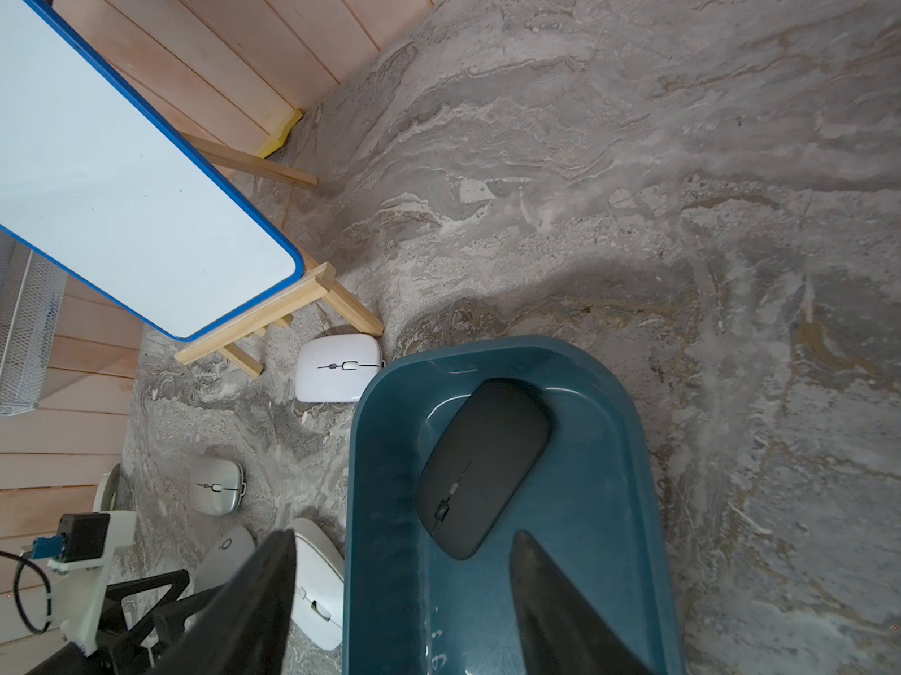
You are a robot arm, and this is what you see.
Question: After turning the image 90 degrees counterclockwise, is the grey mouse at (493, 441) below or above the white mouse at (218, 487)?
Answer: Above

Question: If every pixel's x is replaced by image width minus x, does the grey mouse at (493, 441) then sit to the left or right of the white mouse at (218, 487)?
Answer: Left

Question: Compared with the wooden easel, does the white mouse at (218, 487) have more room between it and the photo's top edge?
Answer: Yes

